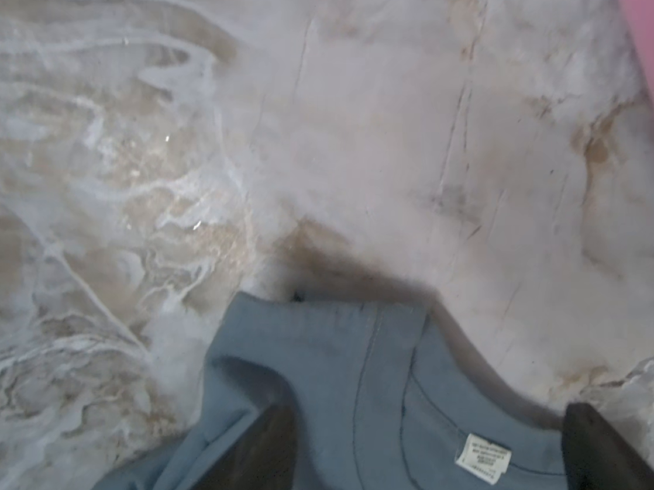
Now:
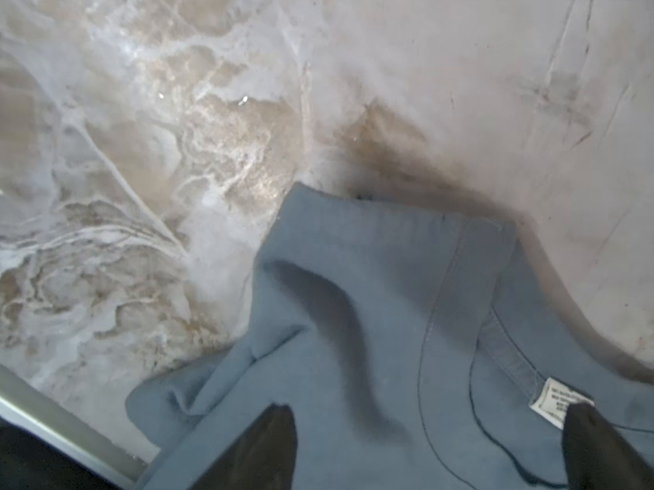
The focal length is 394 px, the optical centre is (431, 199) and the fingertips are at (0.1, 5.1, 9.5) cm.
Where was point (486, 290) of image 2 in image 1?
[404, 363]
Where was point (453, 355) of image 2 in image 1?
[383, 422]
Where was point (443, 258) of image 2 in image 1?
[363, 340]
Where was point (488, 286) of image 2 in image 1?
[405, 359]
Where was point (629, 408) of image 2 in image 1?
[545, 454]
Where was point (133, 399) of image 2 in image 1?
out of view
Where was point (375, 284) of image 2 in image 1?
[308, 368]
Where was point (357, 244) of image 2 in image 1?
[289, 337]
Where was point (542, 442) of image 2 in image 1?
out of view
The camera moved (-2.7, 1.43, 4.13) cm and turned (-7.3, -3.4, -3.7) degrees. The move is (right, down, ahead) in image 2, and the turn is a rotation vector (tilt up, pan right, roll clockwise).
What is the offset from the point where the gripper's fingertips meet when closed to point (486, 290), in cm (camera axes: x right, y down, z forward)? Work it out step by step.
Match in image 1: (404, 363)
Lens distortion: small
Without the rotation = (404, 363) rotated by (7.3, 3.4, 3.7) degrees = (420, 305)
Disparity in x = 420 − 486 = -66 px
Pixels from centre = 420 − 431 = -11 px
Depth = (focal length × move right − pixels from centre × move ahead) ÷ disparity = (394 × (-2.7) − (-11) × 4.13) ÷ (-66) = (-1063.8 − (-45.43)) ÷ (-66) = -1018.37 ÷ (-66) = 15.4 cm
Right of the camera ≈ 2.2 cm
Down from the camera ≈ 3.3 cm
Offset = (right, down, depth) − fingertips = (2.2, 3.3, 15.4) − (0.1, 5.1, 9.5) = (2.1, -1.8, 5.9) cm
Between the fingers? no
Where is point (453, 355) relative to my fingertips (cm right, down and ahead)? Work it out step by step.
Match in image 1: (383, 422)
Lens distortion: small
Without the rotation = (383, 422) rotated by (7.3, 3.4, 3.7) degrees = (397, 356)
Disparity in x = 397 − 453 = -56 px
Pixels from centre = 397 − 431 = -34 px
Depth = (focal length × move right − pixels from centre × move ahead) ÷ disparity = (394 × (-2.7) − (-34) × 4.13) ÷ (-56) = (-1063.8 − (-140.42)) ÷ (-56) = -923.38 ÷ (-56) = 16.5 cm
Right of the camera ≈ 0.9 cm
Down from the camera ≈ 6.1 cm
Offset = (right, down, depth) − fingertips = (0.9, 6.1, 16.5) − (0.1, 5.1, 9.5) = (0.8, 1.0, 7.0) cm
Between the fingers? no
